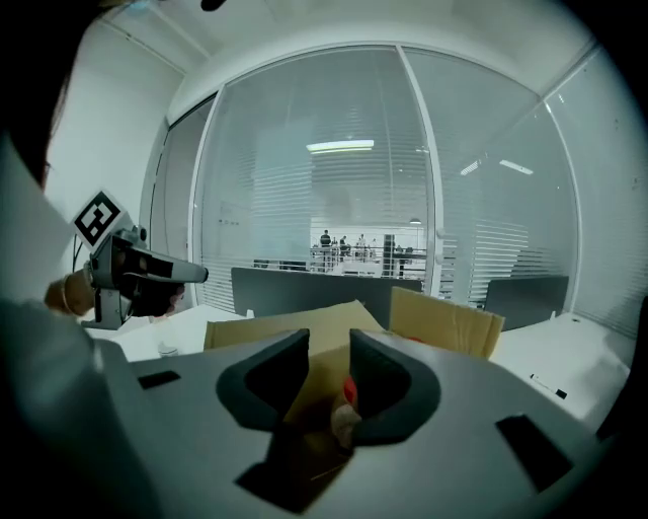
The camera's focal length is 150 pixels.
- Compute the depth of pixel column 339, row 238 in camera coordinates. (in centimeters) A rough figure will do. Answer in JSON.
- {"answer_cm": 62}
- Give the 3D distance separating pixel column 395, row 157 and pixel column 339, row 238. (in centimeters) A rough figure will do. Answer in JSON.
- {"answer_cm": 41}
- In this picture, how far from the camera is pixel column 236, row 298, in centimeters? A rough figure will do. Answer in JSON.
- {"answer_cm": 67}
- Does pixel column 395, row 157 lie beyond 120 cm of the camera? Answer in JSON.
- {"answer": false}
